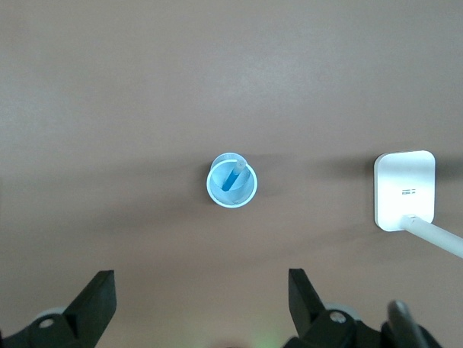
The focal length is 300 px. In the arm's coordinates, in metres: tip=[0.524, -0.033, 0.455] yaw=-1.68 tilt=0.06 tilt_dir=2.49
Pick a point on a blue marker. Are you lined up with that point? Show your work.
Blue marker: pixel (240, 165)
Spot straight below the gripper: (219, 165)
Gap right in the picture ≈ 0.037 m
Gap up in the picture ≈ -0.002 m
Picture right, in the arm's axes = (cos(yaw), sin(yaw)) = (cos(-1.68), sin(-1.68)) = (-0.109, -0.994)
Picture up, in the arm's axes = (-sin(yaw), cos(yaw)) = (0.994, -0.109)
Move = gap right × picture right + gap up × picture up = 0.037 × (-0.109, -0.994) + (-0.002) × (0.994, -0.109) = (-0.006, -0.037) m
New position = tip + move = (0.524, -0.033) + (-0.006, -0.037) = (0.518, -0.070) m
Length of the move = √((-0.006)² + (-0.037)²) = 0.037 m
Lined up (within 0.02 m)? 0.037 ≥ 0.02, so no
